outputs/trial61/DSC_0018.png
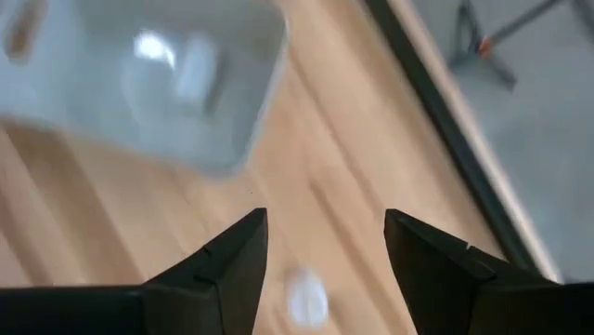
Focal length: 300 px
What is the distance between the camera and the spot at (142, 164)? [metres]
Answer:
0.29 m.
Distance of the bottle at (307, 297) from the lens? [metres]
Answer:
0.30 m.
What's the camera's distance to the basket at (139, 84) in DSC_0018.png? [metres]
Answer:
0.29 m.
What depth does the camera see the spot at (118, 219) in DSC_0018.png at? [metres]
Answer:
0.28 m.
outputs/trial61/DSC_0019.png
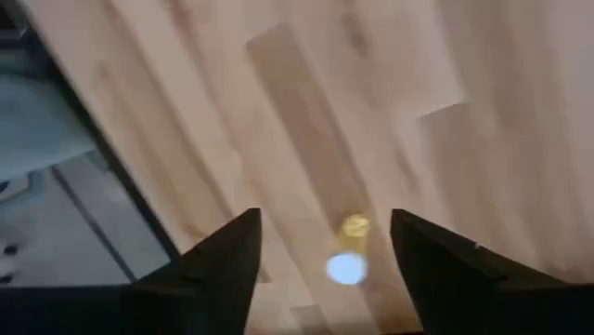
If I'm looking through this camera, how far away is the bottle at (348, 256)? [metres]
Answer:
0.23 m.
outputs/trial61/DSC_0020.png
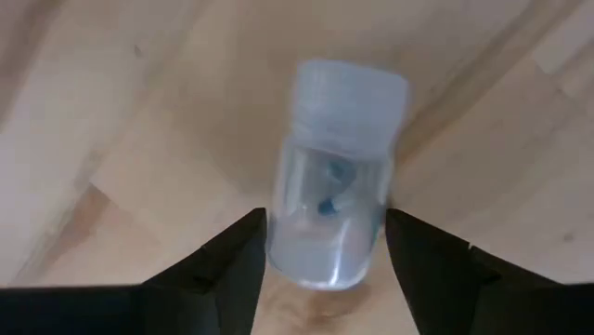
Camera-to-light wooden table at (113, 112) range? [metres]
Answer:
0.12 m.
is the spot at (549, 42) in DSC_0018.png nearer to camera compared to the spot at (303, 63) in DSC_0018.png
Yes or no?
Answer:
No.
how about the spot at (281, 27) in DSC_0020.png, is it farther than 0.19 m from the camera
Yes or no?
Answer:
No.
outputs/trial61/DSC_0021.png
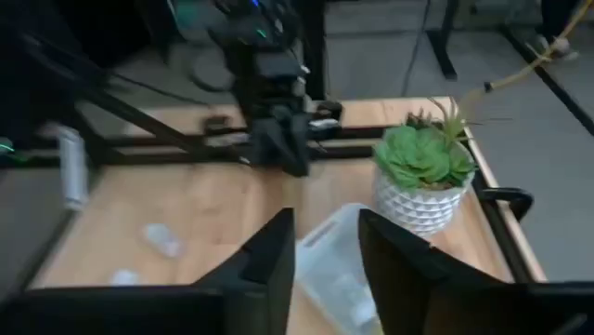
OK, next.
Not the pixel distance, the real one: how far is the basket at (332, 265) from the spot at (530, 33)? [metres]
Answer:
3.21 m.
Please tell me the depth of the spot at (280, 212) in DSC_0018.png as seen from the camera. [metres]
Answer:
0.29 m.
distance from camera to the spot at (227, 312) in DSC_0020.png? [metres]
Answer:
0.07 m.
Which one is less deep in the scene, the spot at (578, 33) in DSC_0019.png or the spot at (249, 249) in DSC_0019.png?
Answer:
The spot at (249, 249) in DSC_0019.png.
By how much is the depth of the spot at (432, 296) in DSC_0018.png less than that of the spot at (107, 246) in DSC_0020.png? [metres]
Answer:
0.07 m.
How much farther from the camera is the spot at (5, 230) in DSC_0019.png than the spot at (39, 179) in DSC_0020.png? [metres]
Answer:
1.35 m.
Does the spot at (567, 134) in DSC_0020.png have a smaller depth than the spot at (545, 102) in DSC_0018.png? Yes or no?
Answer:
Yes.
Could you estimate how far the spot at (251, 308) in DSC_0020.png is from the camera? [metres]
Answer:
0.09 m.
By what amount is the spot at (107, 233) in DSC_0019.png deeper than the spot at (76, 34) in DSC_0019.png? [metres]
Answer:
1.01 m.
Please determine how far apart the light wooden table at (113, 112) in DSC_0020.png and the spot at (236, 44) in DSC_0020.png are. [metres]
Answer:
0.06 m.
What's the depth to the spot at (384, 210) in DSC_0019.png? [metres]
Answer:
0.27 m.
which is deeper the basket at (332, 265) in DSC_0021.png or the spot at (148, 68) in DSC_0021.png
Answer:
The spot at (148, 68) in DSC_0021.png.
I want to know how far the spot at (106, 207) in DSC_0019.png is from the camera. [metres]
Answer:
1.25 m.
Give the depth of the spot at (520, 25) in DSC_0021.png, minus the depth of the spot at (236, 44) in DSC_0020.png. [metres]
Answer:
2.56 m.
